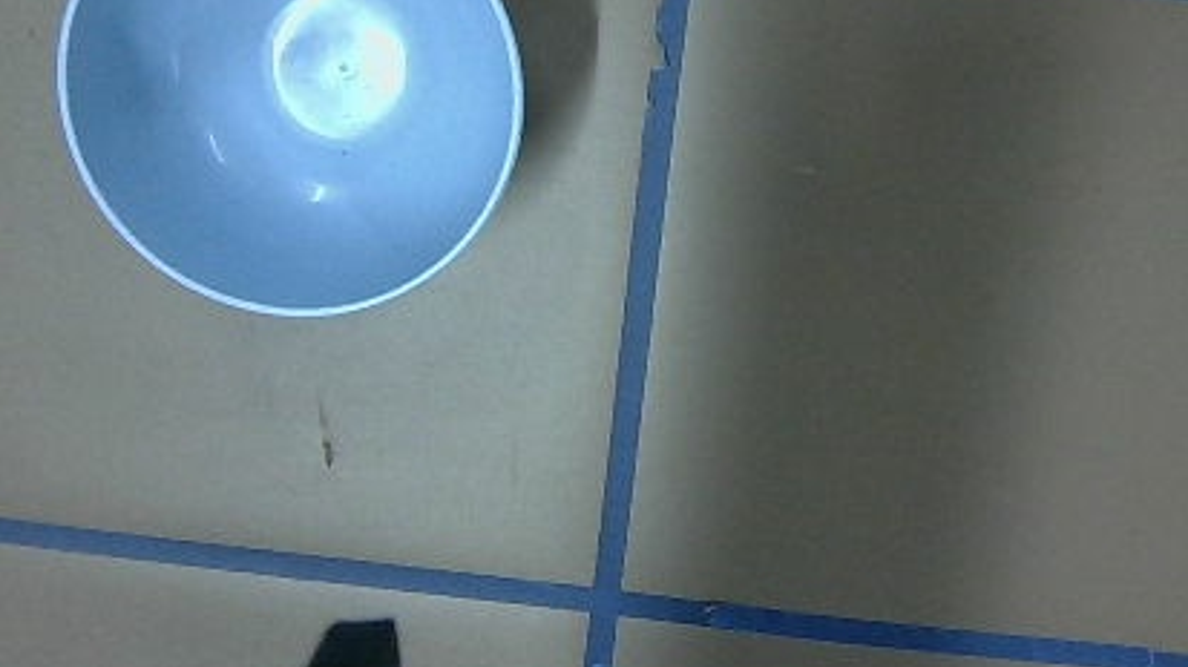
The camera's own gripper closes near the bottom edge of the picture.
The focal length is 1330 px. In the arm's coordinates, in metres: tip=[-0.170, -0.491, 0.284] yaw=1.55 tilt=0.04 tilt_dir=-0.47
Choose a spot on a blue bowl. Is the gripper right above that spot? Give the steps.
Blue bowl: at (289, 70)
Spot straight below the gripper: (755, 203)
Gap right in the picture ~ -0.150 m
Gap up in the picture ~ 0.048 m
Picture right, in the arm's axes = (cos(yaw), sin(yaw)) = (cos(1.55), sin(1.55)) = (0.021, 1.000)
Picture up, in the arm's axes = (-sin(yaw), cos(yaw)) = (-1.000, 0.021)
Move = gap right * picture right + gap up * picture up = -0.150 * (0.021, 1.000) + 0.048 * (-1.000, 0.021) = (-0.051, -0.149) m
Goal = tip + move = (-0.170, -0.491) + (-0.051, -0.149) = (-0.221, -0.640) m
Length of the move = sqrt((-0.051)**2 + (-0.149)**2) = 0.157 m
Lined up (within 0.02 m)? 0.157 >= 0.02, so no
